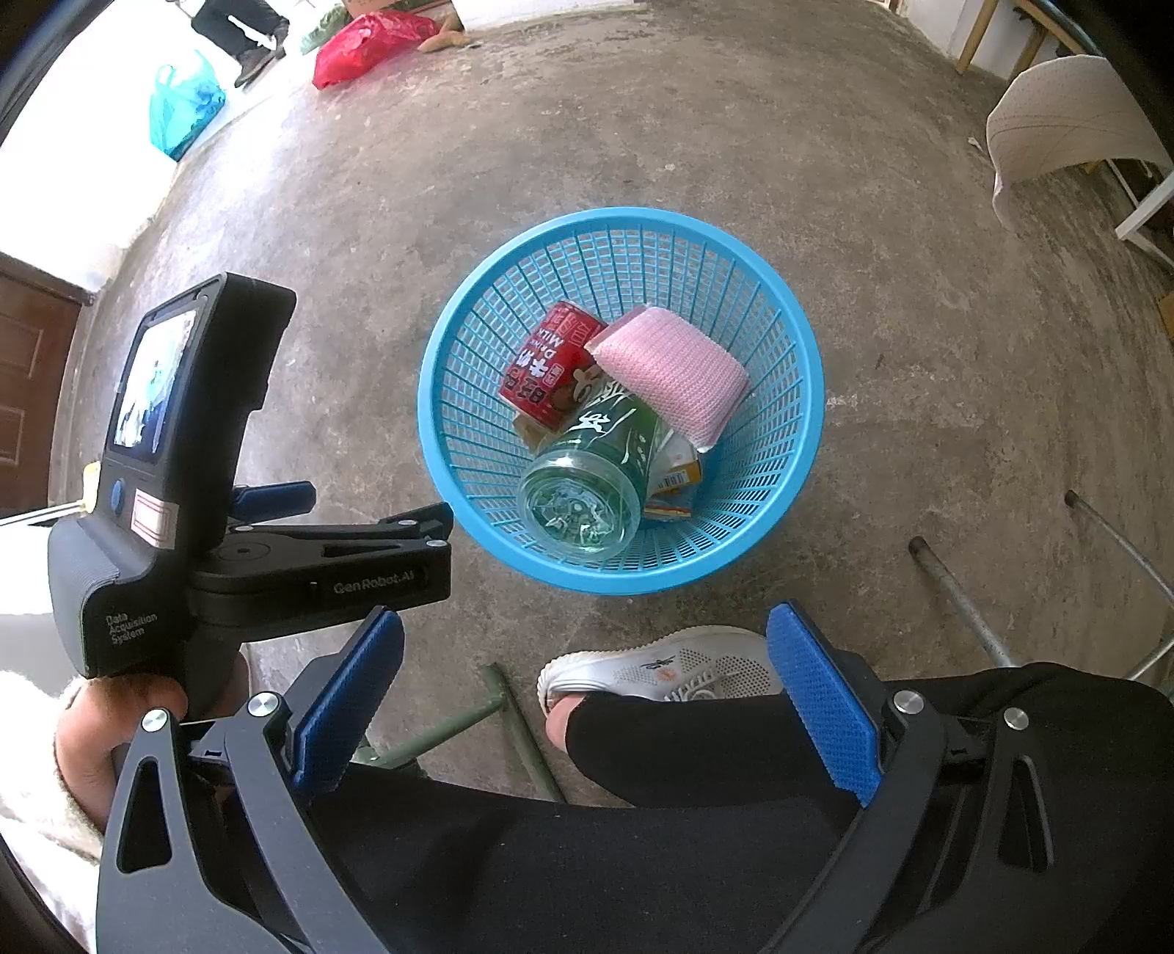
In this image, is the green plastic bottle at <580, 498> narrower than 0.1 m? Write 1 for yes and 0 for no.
1
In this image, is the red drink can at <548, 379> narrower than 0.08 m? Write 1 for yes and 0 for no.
1
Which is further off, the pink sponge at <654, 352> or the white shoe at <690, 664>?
Of the pink sponge at <654, 352> and the white shoe at <690, 664>, the one sitting further away is the white shoe.
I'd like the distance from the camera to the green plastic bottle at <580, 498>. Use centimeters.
From where the picture was taken, the green plastic bottle at <580, 498> is about 24.0 cm away.
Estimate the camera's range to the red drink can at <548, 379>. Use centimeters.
The red drink can at <548, 379> appears at a camera distance of 31.6 cm.
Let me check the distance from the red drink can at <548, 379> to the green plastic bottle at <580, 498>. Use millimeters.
The distance from the red drink can at <548, 379> to the green plastic bottle at <580, 498> is 115 mm.
